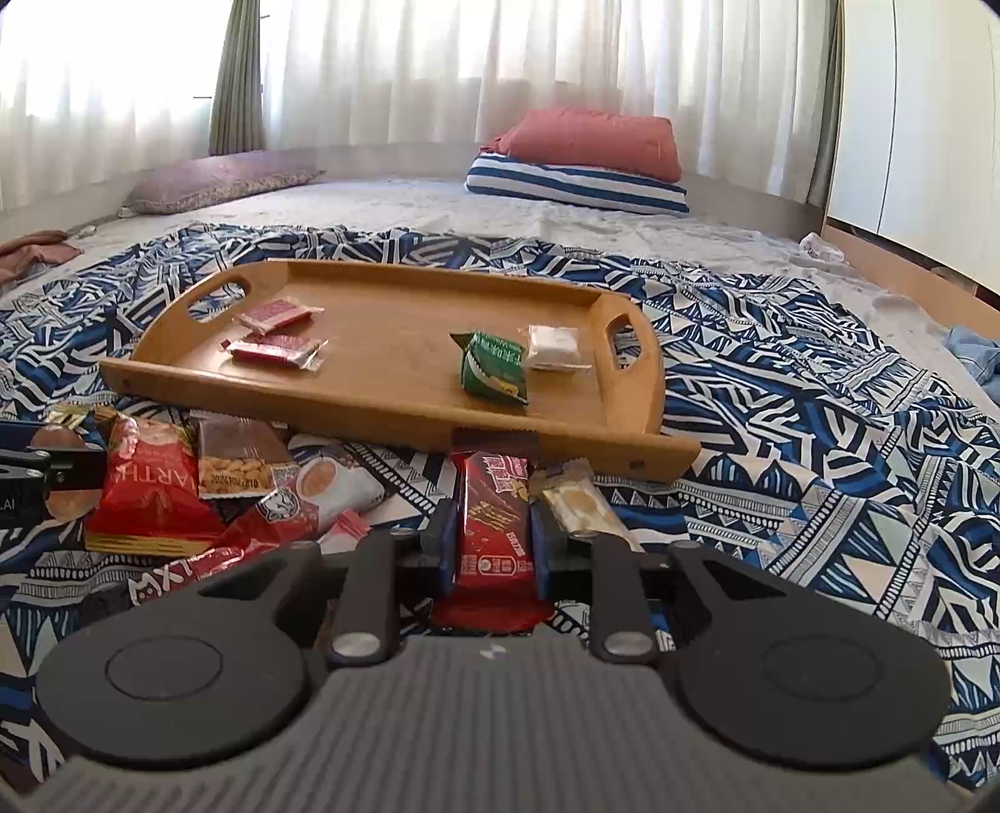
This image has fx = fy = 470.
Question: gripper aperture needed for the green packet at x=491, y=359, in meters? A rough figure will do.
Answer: approximately 0.04 m

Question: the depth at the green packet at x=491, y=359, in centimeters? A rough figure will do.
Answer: approximately 28 cm

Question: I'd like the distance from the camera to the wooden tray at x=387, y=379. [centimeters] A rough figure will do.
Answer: approximately 29 cm

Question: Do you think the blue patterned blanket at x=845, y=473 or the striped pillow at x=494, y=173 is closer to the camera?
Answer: the blue patterned blanket

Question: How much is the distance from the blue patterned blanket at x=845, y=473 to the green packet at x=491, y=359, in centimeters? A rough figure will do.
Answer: approximately 25 cm

